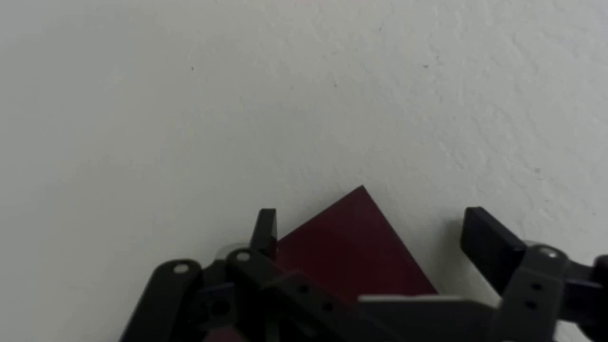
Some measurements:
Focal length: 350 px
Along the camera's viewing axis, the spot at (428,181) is 17.0 cm out.
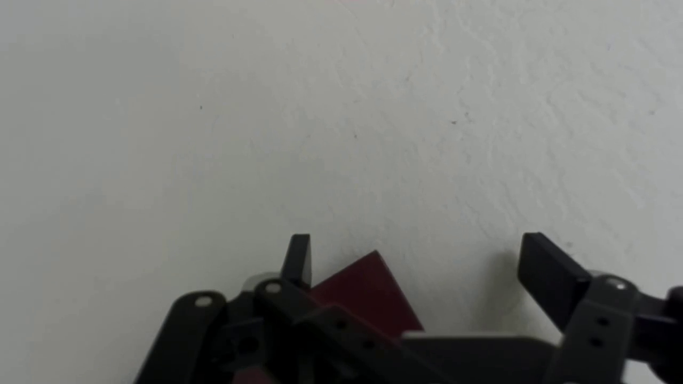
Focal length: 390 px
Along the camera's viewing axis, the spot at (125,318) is 19.9 cm out.
